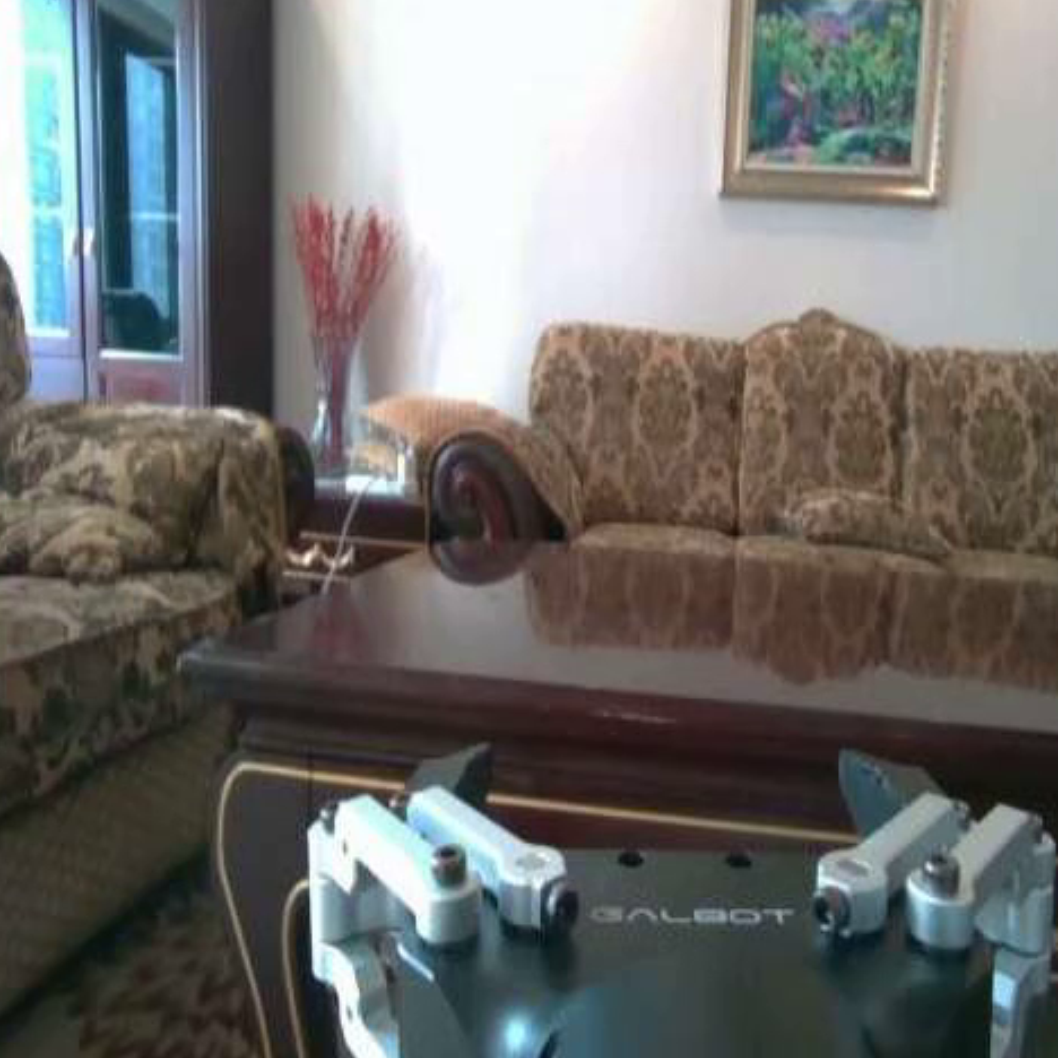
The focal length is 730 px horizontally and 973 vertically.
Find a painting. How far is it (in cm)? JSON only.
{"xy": [839, 59], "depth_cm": 268.2}
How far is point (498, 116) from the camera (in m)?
2.836
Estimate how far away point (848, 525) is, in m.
2.032
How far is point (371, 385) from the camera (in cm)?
296.0
